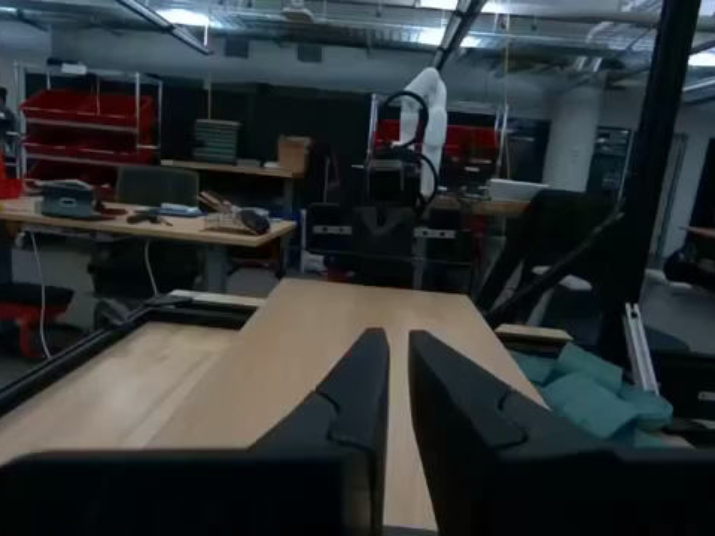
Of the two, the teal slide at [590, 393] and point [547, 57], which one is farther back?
Point [547, 57]

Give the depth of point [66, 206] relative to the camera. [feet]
6.7 feet

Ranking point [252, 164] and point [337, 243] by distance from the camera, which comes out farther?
Point [252, 164]

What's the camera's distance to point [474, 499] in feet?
0.2 feet

